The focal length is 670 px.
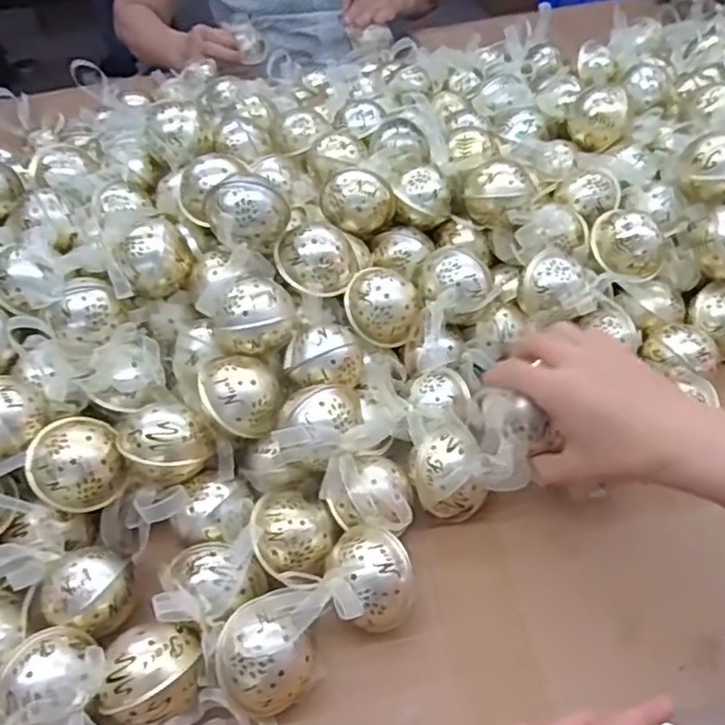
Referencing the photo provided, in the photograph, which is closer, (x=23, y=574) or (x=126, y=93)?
(x=23, y=574)

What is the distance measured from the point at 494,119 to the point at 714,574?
0.481 meters

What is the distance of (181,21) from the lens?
1.235 m

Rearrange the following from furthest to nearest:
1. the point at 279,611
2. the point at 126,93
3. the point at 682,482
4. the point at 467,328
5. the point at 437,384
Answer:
the point at 126,93
the point at 467,328
the point at 437,384
the point at 279,611
the point at 682,482

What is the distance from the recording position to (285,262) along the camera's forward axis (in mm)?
483

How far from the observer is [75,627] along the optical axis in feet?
1.285

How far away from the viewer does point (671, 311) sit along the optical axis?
0.510 metres

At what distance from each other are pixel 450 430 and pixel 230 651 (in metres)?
0.185

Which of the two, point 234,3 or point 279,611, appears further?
point 234,3

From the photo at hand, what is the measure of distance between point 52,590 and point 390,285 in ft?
0.961

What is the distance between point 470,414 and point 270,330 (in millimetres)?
149

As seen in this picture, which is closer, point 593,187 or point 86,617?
point 86,617

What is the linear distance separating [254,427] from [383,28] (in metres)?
0.806

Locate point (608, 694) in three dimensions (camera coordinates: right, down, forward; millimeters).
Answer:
(136, 184, 362)

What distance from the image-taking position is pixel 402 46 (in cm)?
88.8

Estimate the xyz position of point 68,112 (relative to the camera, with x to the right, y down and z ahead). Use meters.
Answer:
(-0.375, -0.320, 0.885)

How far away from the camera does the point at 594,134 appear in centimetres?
59.9

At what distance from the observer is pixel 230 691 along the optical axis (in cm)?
35.5

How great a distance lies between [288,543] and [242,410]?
0.292 feet

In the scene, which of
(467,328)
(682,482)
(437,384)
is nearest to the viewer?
(682,482)

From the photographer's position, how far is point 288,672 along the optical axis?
1.163ft

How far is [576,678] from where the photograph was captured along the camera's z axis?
1.207ft

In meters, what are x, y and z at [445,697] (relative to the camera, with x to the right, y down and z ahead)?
(0.047, 0.187, 0.368)
